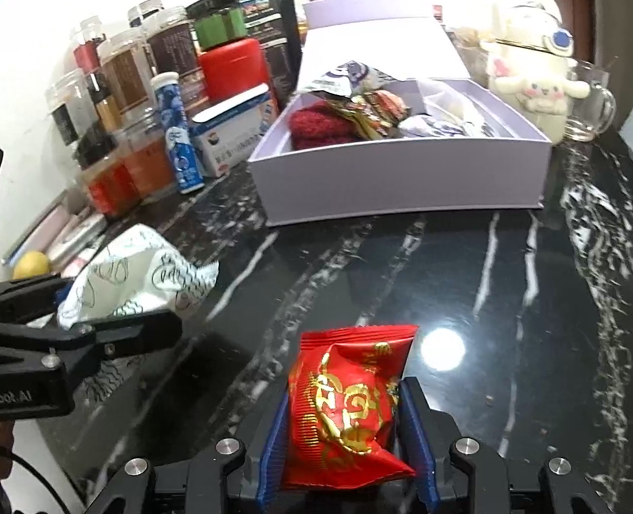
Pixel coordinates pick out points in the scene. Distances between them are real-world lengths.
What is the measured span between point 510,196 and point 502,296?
0.10 meters

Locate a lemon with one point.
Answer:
(32,263)

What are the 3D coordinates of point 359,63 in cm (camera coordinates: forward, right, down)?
(31.0, 4.1, -22.1)

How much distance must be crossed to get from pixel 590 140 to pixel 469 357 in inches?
15.54

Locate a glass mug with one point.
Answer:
(587, 103)

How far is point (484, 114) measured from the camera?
300 mm

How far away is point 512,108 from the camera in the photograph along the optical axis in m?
0.25

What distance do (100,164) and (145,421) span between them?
33.8cm

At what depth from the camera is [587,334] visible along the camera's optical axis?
123 mm

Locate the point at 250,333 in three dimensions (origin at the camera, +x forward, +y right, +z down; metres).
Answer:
(0.179, -0.039, 0.044)

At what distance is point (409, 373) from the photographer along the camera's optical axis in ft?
0.46

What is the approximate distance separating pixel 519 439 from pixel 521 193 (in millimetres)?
178

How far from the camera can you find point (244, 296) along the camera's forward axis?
20.4 centimetres

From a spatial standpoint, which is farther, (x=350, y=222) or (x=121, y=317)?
(x=350, y=222)

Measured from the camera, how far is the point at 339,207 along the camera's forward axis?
23.6 cm

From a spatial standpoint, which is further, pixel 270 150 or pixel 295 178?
pixel 270 150

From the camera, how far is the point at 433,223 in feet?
0.71

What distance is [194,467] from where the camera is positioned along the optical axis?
0.06 m

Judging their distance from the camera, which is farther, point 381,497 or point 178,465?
point 381,497
